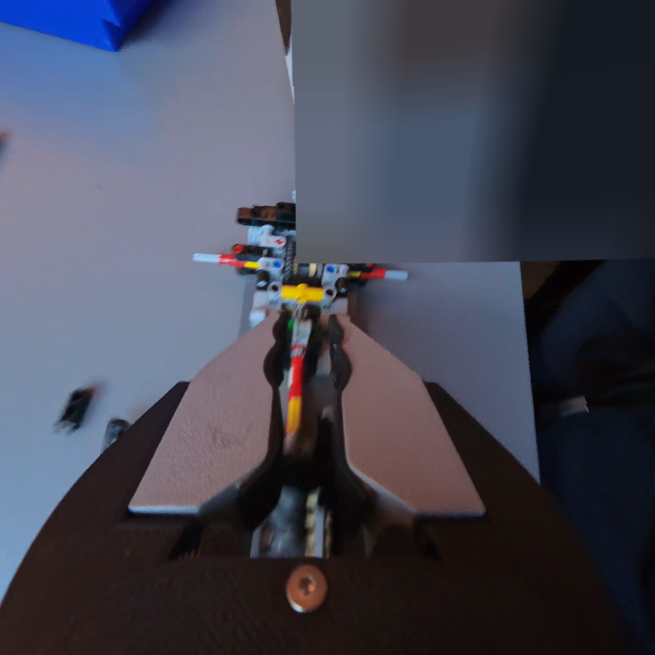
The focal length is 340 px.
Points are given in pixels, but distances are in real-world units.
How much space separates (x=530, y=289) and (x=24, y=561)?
0.866m

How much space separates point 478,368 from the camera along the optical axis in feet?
0.741

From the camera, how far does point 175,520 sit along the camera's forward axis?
5.9 cm

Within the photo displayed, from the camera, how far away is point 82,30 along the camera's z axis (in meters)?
0.286

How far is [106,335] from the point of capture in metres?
0.204

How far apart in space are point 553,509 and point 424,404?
0.107 feet

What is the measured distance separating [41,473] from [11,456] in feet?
0.065

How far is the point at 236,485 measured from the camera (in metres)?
0.065

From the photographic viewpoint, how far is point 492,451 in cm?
7.6

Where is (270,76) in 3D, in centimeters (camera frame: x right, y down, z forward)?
(-5.1, -21.4, 31.1)

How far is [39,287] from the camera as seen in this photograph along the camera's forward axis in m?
0.211

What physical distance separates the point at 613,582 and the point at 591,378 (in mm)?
115

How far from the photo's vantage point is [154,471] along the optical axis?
67 millimetres

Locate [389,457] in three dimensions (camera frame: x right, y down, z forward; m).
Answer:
(0.013, 0.029, 0.073)

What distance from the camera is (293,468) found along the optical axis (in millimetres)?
142

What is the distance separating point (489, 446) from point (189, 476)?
0.065 m

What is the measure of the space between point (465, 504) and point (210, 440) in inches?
2.13

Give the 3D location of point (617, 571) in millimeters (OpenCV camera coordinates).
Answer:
(161, 138, 191)
